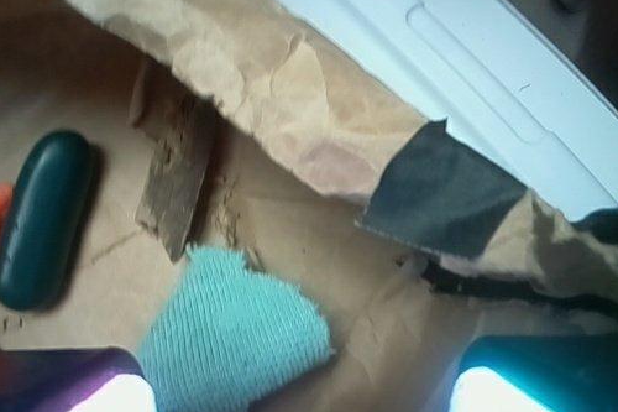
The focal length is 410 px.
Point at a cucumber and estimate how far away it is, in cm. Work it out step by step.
Location: (55, 180)
Edge pixels: (18, 309), (68, 132)
Span in pixels = √((68 - 18)² + (309 - 132)²) = 184 px
Physical span ≈ 7.8 cm
Distance = focal length · physical span / span in pixels = 410 · 7.8 / 184 = 17.4 cm
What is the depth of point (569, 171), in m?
0.195
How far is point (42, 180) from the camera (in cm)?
16.6
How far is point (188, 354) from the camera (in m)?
0.130
